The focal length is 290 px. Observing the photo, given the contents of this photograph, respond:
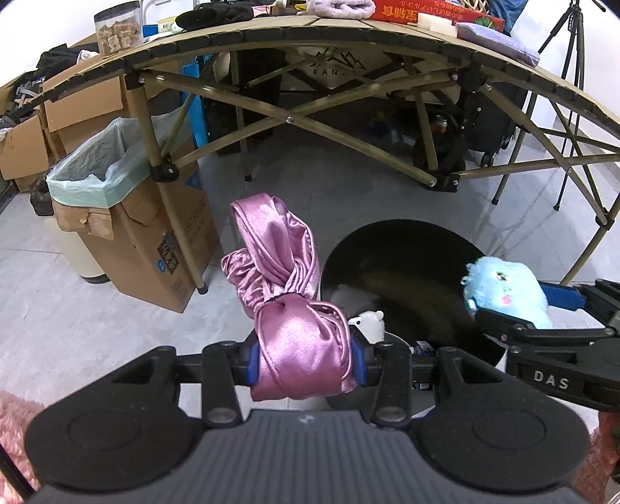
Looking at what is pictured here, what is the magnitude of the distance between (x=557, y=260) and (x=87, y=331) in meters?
1.319

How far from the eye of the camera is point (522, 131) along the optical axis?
592 mm

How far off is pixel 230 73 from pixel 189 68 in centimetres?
21.8

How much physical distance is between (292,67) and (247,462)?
750 mm

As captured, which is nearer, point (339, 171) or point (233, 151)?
point (339, 171)

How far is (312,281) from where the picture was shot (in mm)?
159

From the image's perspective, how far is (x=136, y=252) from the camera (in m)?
0.417

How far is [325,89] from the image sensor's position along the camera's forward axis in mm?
728

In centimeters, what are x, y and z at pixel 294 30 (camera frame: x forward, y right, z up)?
(16.9, -1.1, 17.3)

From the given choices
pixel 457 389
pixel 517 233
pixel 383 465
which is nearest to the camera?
pixel 383 465

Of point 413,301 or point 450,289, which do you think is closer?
point 450,289

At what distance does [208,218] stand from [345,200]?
1.268 ft

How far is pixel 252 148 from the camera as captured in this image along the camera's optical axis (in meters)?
1.010

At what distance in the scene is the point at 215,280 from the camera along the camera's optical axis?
627 millimetres

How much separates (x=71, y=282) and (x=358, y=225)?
817mm

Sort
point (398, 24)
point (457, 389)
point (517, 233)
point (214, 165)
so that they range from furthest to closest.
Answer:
point (214, 165) > point (517, 233) > point (398, 24) > point (457, 389)

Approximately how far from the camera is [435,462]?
41mm

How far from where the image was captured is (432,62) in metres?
0.592

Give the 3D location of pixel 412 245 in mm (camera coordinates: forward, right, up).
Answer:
(368, 139, 18)

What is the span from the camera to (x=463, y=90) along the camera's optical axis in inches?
25.21

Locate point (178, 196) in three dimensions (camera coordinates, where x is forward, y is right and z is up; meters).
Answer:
(0.481, -0.235, 0.114)

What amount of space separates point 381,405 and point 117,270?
0.599 metres

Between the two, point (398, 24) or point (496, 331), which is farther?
point (398, 24)
